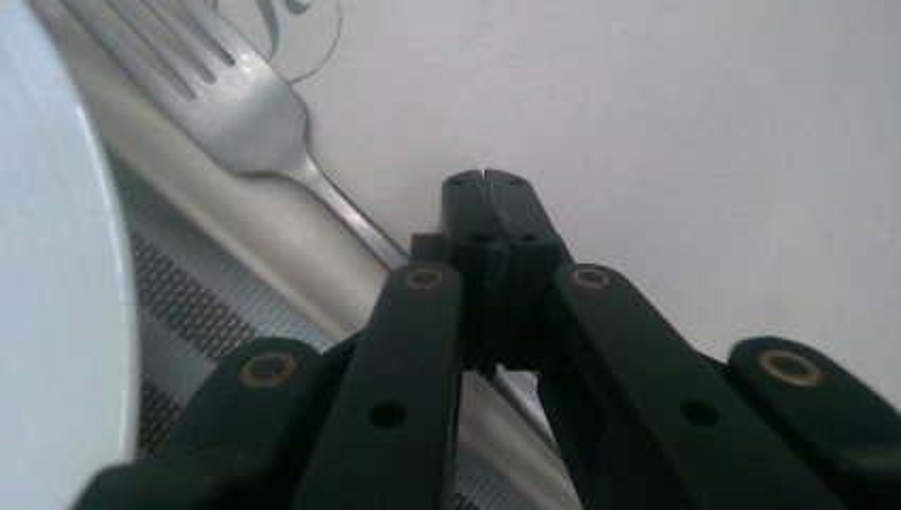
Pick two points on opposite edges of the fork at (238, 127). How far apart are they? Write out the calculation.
Real size ≈ 2.4 cm
Edge pixels: (211, 155), (284, 81)
Size in pixels = √((284 − 211)² + (155 − 81)²) = 104 px
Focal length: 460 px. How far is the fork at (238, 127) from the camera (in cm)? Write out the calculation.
Depth = focal length × real size ÷ size in pixels = 460 × 2.4 ÷ 104 = 10.6 cm
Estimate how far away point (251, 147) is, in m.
0.104
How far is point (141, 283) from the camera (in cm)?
10.1
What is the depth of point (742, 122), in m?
0.124
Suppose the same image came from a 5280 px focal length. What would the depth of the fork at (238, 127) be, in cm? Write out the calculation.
Depth = focal length × real size ÷ size in pixels = 5280 × 2.4 ÷ 104 = 121.8 cm
